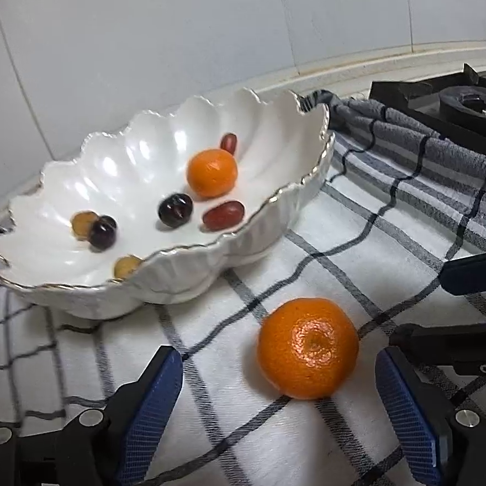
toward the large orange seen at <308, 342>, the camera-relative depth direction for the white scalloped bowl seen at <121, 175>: closer
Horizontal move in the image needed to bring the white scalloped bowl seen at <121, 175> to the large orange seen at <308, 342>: right.
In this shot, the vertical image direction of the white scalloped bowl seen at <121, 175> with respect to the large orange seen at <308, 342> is up.
